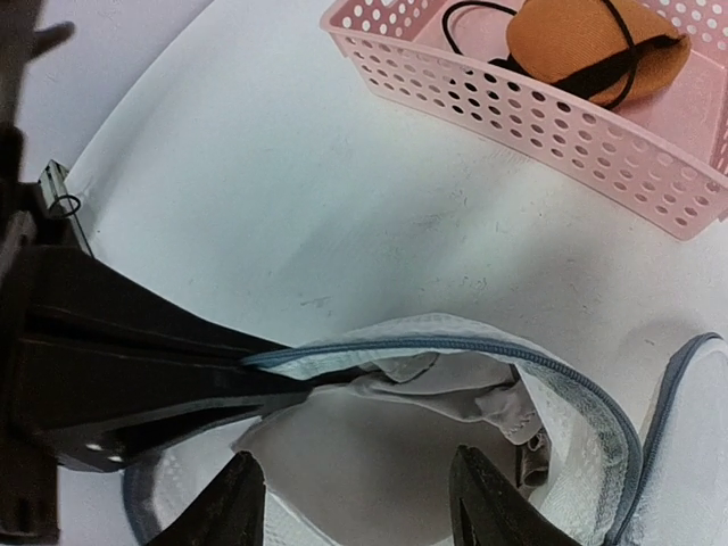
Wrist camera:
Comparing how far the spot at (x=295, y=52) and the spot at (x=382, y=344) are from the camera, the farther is the spot at (x=295, y=52).
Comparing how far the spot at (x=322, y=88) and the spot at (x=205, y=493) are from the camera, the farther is the spot at (x=322, y=88).
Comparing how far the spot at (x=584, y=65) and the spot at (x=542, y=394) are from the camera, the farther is the spot at (x=584, y=65).
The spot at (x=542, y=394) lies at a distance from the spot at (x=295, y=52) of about 38.4 centimeters.
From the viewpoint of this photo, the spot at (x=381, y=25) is 27.0 centimeters away.
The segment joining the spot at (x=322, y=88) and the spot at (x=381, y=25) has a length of 8.3 centimeters.
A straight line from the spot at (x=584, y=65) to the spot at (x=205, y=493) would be 27.8 centimeters long.
